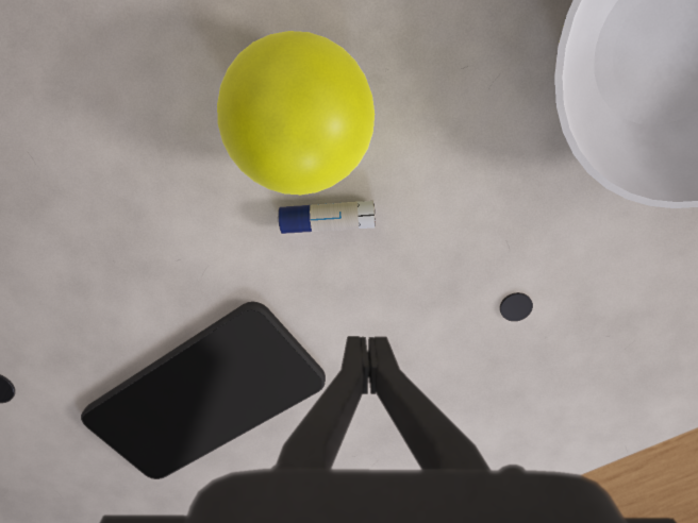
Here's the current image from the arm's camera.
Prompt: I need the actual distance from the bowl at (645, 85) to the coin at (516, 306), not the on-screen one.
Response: About 5.1 inches

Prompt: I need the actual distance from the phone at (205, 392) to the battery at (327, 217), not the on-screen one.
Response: About 5.7 inches

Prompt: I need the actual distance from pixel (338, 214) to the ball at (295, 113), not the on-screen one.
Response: About 3.1 inches

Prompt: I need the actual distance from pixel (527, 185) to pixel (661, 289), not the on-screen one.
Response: About 4.2 inches

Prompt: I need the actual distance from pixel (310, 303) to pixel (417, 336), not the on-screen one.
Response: About 2.7 inches

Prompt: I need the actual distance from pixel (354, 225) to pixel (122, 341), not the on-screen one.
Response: About 6.5 inches

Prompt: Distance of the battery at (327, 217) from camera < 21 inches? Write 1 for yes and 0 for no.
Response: 1

